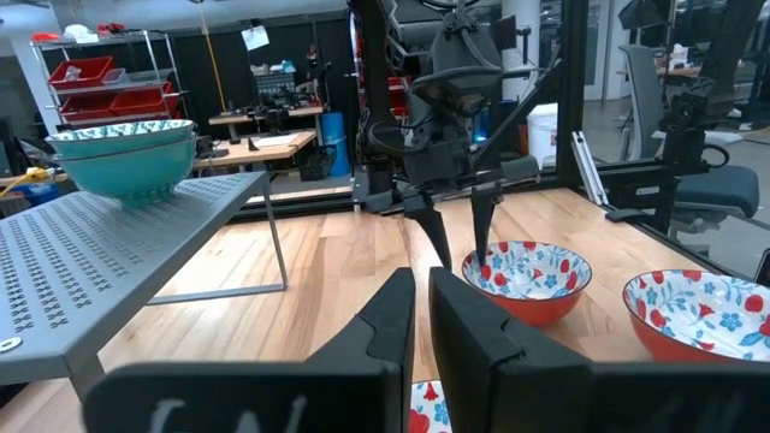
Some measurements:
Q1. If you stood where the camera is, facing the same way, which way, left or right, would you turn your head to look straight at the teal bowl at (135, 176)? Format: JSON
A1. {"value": "left"}

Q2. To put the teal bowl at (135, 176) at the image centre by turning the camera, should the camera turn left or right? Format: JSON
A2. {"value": "left"}

